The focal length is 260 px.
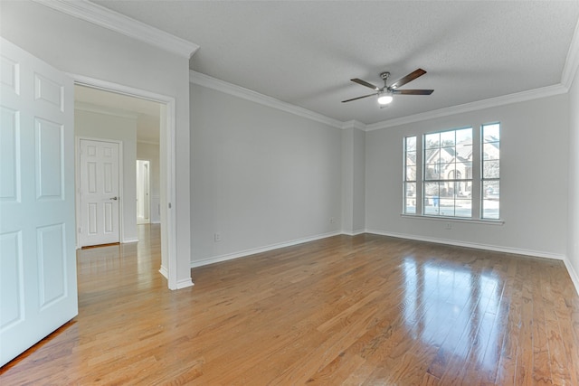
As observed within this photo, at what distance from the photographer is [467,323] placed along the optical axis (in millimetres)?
2172

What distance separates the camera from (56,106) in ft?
6.57

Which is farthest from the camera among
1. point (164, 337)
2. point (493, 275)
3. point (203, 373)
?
point (493, 275)

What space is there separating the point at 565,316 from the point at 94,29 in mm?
4944

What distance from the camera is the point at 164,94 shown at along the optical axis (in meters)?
2.74

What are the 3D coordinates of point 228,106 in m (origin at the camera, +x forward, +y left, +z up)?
(4.01, 0.96, 1.36)

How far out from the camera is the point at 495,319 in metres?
2.22

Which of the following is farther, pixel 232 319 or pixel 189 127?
pixel 189 127

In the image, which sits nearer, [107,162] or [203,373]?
[203,373]

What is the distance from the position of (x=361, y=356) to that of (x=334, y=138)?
4.98 metres

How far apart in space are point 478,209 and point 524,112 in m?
1.80

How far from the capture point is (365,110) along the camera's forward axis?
5266 millimetres

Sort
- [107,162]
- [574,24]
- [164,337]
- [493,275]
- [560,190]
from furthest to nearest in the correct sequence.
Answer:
1. [107,162]
2. [560,190]
3. [493,275]
4. [574,24]
5. [164,337]

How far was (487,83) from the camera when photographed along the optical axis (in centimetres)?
388

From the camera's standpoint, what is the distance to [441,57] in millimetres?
3080

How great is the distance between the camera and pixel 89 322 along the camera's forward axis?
2156 millimetres

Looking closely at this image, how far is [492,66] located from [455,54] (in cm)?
73

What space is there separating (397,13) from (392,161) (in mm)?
4078

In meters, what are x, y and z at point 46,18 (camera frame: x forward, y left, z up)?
(2.10, 1.99, 1.43)

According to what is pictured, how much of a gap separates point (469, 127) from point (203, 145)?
4905 millimetres

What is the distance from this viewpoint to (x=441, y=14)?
233cm

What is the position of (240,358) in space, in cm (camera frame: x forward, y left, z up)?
(173, 33, -112)

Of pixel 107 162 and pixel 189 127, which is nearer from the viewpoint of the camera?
pixel 189 127
